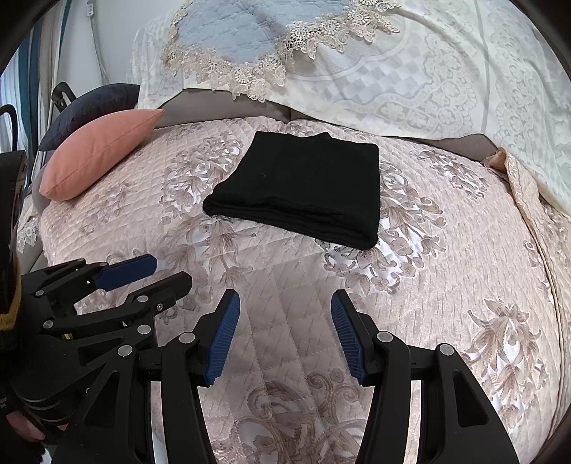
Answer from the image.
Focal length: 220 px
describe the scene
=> A folded black cloth item, likely a garment, lies on a surface covered with a floral-patterned spread. White lacy fabric is draped along the back, and two cushions sit at the left. Black gripper parts are visible in the foreground, with the jaws open and nothing between them but the spread.
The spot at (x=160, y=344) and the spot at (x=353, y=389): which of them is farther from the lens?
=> The spot at (x=160, y=344)
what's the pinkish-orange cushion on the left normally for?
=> resting or leaning on
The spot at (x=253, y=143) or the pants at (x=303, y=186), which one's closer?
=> The pants at (x=303, y=186)
